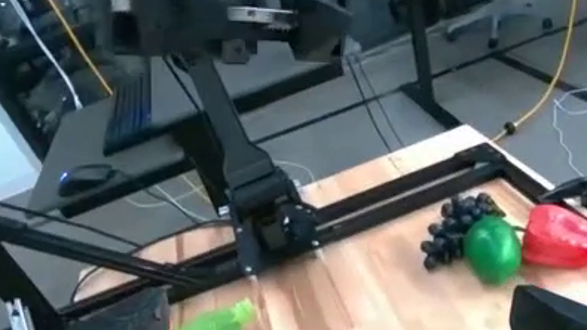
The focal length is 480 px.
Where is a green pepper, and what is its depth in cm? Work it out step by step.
Pixel: (492, 244)
Edge pixels: (475, 223), (511, 276)
Apparent size = sqrt((511 - 475)^2 + (276 - 223)^2) = 64 px
Actual size ≈ 7.7 cm
Distance from the camera = focal length * actual size / apparent size = 480 * 7.7 / 64 = 57.8 cm
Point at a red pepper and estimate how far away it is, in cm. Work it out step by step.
Pixel: (562, 237)
Edge pixels: (556, 265), (566, 208)
Apparent size = sqrt((566 - 556)^2 + (265 - 208)^2) = 58 px
Actual size ≈ 7.1 cm
Distance from the camera = focal length * actual size / apparent size = 480 * 7.1 / 58 = 58.8 cm
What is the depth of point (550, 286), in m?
0.572
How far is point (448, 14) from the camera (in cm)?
360.9
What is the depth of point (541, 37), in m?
3.321
